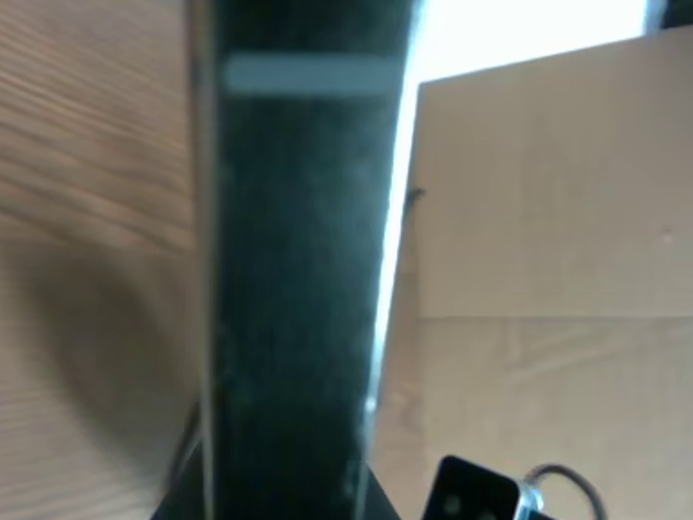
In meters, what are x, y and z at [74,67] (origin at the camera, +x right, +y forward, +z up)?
(-0.170, 0.345, 0.121)

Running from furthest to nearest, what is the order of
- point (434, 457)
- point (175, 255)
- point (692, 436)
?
point (434, 457) → point (692, 436) → point (175, 255)

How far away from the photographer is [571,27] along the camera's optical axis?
0.905 m

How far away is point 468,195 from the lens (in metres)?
1.000

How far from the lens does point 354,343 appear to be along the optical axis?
0.052 m

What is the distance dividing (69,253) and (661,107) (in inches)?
34.00

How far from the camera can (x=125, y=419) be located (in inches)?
14.85

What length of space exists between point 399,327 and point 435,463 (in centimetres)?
24.5

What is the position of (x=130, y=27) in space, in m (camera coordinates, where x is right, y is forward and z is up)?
(-0.153, 0.394, 0.165)

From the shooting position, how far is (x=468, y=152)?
100.4 cm

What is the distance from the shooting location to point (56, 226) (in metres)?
0.329

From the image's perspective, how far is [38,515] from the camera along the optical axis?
312mm

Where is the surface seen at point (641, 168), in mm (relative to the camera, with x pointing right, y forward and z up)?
(425, 904, 134)

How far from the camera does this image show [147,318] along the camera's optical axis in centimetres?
39.9

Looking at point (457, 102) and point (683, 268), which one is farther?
point (457, 102)

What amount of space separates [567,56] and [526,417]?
56.5 cm

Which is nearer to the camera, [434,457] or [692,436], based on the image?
[692,436]

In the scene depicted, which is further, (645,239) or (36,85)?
(645,239)

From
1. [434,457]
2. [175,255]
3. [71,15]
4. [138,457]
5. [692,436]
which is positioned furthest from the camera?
[434,457]

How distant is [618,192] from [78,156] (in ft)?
2.630

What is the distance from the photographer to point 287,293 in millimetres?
49

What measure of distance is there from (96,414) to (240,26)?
1.198ft

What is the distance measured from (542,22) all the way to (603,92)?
0.146 meters
